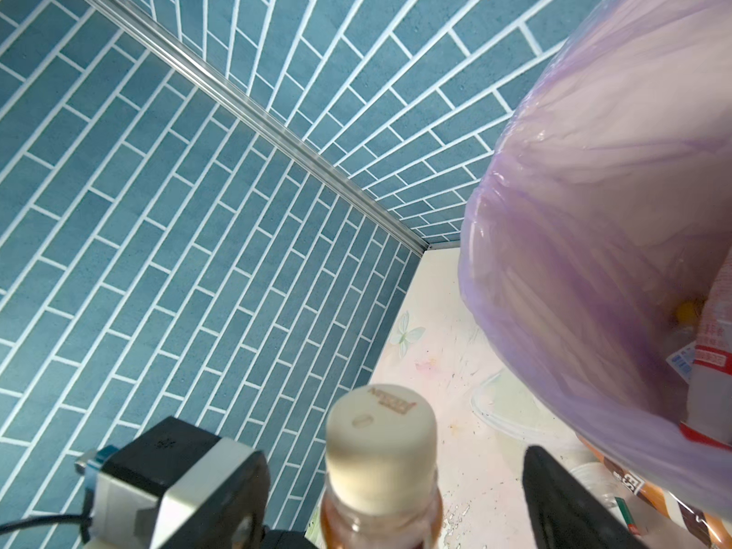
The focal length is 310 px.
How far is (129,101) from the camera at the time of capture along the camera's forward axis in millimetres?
586

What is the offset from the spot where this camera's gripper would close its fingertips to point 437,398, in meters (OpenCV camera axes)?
(0.123, 0.157, 0.453)

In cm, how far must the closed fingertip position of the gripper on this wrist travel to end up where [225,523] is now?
4.4

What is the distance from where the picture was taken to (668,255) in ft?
0.85

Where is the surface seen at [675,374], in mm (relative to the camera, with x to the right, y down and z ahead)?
(282, 85, 255)

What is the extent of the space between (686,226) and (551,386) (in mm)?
265

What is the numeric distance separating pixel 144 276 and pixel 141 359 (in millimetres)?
140

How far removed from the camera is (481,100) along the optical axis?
390mm

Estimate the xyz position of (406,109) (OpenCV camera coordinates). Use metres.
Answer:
(0.063, -0.228, 0.464)

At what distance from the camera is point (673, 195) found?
23.3 centimetres

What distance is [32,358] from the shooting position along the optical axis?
0.53 metres

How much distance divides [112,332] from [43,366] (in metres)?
0.09

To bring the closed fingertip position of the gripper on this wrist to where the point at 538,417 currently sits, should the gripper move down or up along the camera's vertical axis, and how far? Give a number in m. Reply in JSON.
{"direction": "down", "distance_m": 0.124}

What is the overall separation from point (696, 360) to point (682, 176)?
0.14 meters

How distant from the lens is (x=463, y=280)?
16.7 centimetres

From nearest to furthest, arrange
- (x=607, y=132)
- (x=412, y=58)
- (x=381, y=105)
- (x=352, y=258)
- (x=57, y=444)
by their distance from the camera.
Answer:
1. (x=607, y=132)
2. (x=412, y=58)
3. (x=381, y=105)
4. (x=57, y=444)
5. (x=352, y=258)

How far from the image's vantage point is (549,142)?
21.2 centimetres

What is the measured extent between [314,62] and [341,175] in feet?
0.89

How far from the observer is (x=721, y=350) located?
20.4cm

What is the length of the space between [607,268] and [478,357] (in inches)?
11.69

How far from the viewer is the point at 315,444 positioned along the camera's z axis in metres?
0.74

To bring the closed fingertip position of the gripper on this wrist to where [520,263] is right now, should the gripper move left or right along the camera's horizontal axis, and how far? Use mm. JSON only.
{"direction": "right", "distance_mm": 99}

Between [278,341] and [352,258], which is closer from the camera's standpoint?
[278,341]

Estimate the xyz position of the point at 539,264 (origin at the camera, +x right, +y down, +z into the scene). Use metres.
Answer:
(0.126, -0.006, 0.214)

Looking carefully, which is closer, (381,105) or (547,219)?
(547,219)

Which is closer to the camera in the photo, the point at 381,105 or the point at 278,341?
the point at 381,105

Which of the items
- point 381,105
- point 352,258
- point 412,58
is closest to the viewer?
point 412,58
